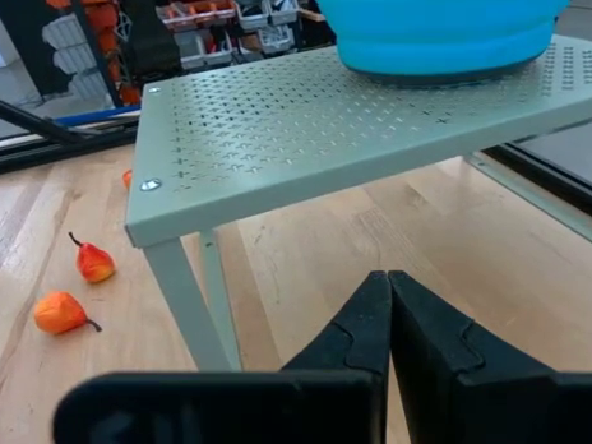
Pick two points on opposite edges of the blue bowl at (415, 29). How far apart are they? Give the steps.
Real span ≈ 13.0 cm
Edge pixels: (334, 30), (553, 30)
Span in pixels = 553 − 334 = 219 px
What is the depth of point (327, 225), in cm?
41.0
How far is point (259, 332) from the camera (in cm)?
30.5
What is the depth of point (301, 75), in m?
0.306
